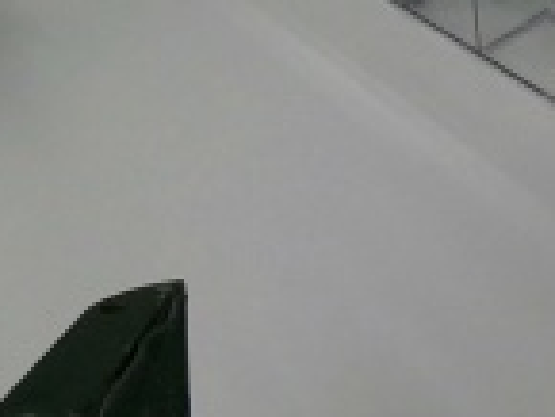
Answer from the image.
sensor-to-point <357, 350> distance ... 8 inches.
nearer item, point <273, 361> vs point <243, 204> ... Point <273, 361>.
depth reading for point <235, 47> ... 13 inches.
